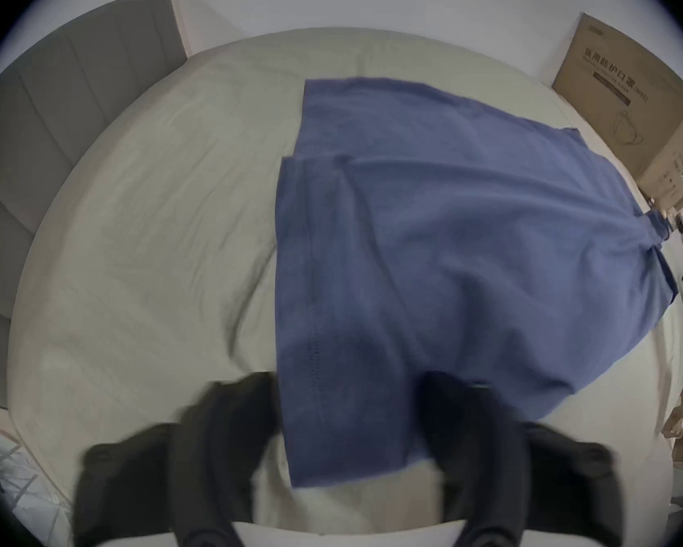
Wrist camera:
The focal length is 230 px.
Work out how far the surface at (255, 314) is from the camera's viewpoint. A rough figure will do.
112 millimeters.

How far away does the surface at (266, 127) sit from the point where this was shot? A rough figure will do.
180 millimeters.

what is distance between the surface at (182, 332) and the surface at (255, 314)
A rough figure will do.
45 millimeters.

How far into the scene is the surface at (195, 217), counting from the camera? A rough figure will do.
138 millimeters.

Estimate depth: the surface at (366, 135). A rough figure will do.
173 millimeters.

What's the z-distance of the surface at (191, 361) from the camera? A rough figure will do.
100 millimeters.

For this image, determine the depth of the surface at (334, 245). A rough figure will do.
125 millimeters.

